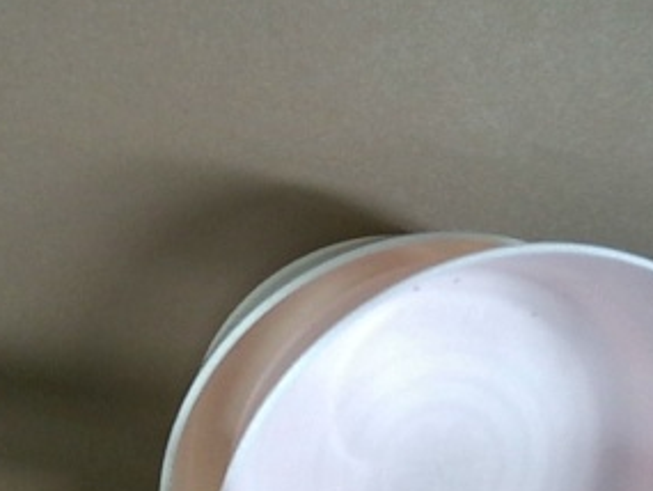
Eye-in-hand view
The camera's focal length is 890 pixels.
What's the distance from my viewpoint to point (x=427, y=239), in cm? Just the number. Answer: 20.1
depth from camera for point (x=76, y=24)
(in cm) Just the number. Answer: 19.5
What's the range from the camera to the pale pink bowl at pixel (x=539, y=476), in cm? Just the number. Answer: 20.2
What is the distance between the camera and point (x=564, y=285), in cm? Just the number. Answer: 18.8
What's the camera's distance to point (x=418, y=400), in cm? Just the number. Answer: 19.8
